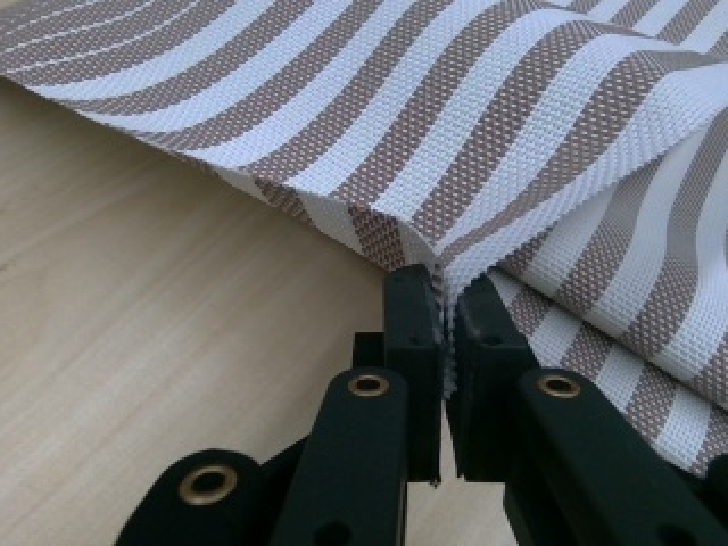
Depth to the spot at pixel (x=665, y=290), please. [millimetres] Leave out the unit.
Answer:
144
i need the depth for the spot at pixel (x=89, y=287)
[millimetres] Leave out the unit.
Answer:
169
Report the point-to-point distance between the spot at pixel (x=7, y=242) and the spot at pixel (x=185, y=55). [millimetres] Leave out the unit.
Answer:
100
